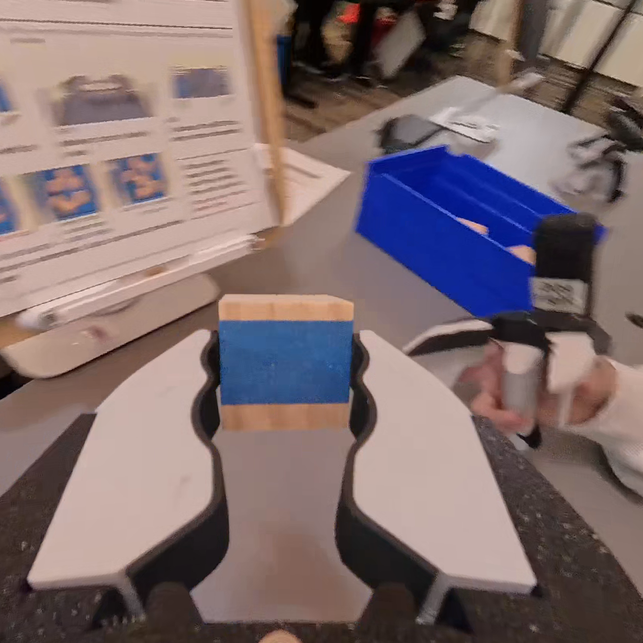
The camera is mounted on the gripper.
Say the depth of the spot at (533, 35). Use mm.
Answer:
About 1172 mm.
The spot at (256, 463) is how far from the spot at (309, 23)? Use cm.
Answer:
About 406 cm.
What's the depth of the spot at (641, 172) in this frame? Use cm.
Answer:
About 138 cm.
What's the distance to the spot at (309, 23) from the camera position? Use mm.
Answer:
About 3619 mm.
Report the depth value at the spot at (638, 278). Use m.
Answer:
About 0.81 m.
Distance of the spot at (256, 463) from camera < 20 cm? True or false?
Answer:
False.
